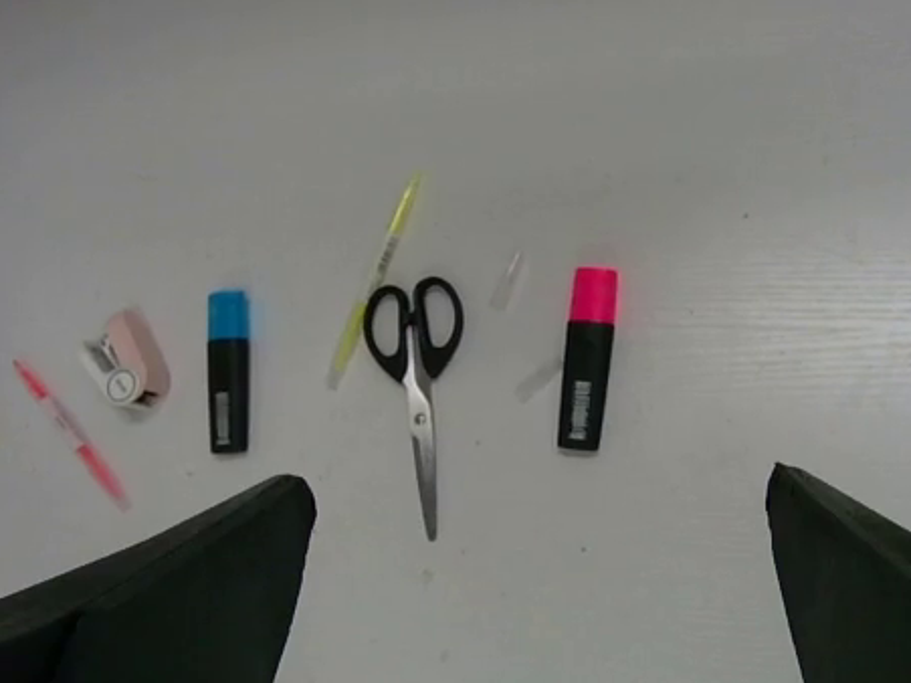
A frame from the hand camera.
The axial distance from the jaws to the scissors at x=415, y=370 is 24 centimeters.
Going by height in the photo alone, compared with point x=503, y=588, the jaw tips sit higher.
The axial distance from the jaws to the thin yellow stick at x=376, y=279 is 30 centimeters.
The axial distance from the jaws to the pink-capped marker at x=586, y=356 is 22 centimeters.
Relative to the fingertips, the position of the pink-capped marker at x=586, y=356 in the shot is higher.
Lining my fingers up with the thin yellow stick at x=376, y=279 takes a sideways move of 11 centimeters to the left.
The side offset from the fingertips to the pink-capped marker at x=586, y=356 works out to 2 centimeters to the right.
